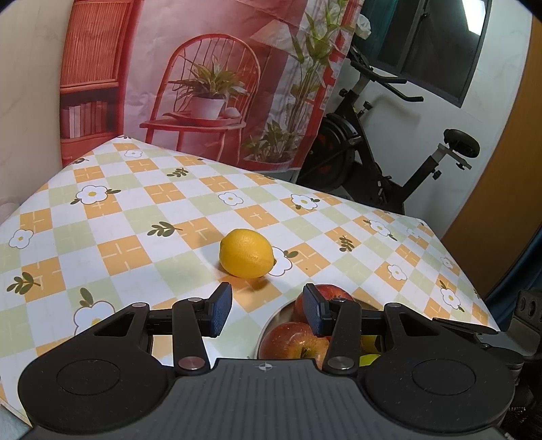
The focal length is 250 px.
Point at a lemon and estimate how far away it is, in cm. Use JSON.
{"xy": [245, 254], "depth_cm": 27.7}
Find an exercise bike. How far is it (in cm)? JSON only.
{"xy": [330, 167], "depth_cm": 145.4}
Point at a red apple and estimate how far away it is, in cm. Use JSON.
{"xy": [290, 339], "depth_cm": 18.4}
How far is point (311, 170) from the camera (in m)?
1.532
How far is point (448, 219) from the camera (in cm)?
123.0
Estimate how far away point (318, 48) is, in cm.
96.9
